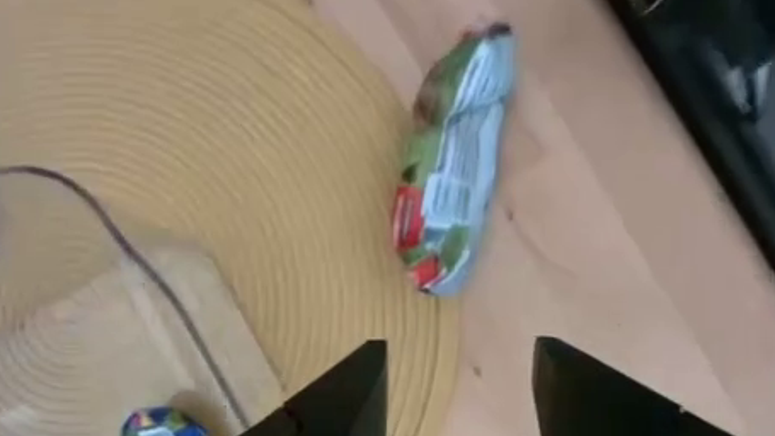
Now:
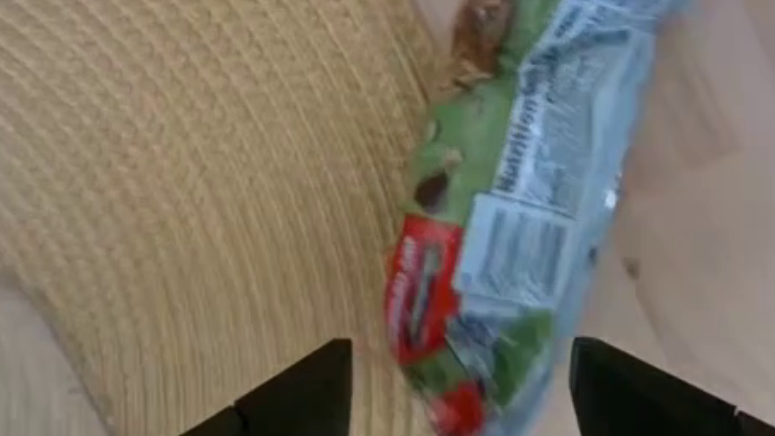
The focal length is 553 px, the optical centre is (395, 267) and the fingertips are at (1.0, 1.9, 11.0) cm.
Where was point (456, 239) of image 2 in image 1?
[421, 193]
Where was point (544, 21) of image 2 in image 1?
[452, 102]
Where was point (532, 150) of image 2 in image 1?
[451, 155]
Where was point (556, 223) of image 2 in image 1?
[465, 186]
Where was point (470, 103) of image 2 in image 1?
[422, 137]
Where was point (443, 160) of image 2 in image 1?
[413, 160]
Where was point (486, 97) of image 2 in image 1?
[429, 134]
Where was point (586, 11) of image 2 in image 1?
[468, 96]
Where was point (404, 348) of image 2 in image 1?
[400, 244]
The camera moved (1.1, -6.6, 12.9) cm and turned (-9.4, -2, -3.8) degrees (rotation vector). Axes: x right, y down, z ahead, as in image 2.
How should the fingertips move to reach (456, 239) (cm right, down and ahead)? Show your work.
Match in image 1: (421, 193)
Lens distortion: small
Without the rotation = (421, 193) rotated by (9.4, 2, 3.8) degrees = (450, 100)
Disparity in y = 100 − 239 = -139 px
Pixels from centre = 100 − 267 = -167 px
Depth = (focal length × move down − pixels from centre × move ahead) / disparity = (553 × (-6.6) − (-167) × 12.9) / (-139) = (-3649.8 − (-2154.3)) / (-139) = -1495.5 / (-139) = 10.8 cm
Right of the camera = (x − centre x) × depth / focal length = (456 − 395) × 10.8 / 553 = 1.2 cm
Down from the camera = (y − centre y) × depth / focal length = (239 − 267) × 10.8 / 553 = -0.5 cm
From the fingertips = (right, down, depth) − fingertips = (1.2, -0.5, 10.8) − (1.0, 1.9, 11.0) = (0.2, -2.4, -0.2) cm
Between the fingers? no
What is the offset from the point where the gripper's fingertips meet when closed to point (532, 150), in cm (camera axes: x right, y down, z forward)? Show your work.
Match in image 1: (451, 155)
Lens distortion: small
Without the rotation = (451, 155) rotated by (9.4, 2, 3.8) degrees = (485, 61)
Disparity in y = 61 − 150 = -89 px
Pixels from centre = 61 − 267 = -206 px
Depth = (focal length × move down − pixels from centre × move ahead) / disparity = (553 × (-6.6) − (-206) × 12.9) / (-89) = (-3649.8 − (-2657.4)) / (-89) = -992.4 / (-89) = 11.2 cm
Right of the camera = (x − centre x) × depth / focal length = (532 − 395) × 11.2 / 553 = 2.8 cm
Down from the camera = (y − centre y) × depth / focal length = (150 − 267) × 11.2 / 553 = -2.4 cm
From the fingertips = (right, down, depth) − fingertips = (2.8, -2.4, 11.2) − (1.0, 1.9, 11.0) = (1.8, -4.3, 0.2) cm
Between the fingers? no
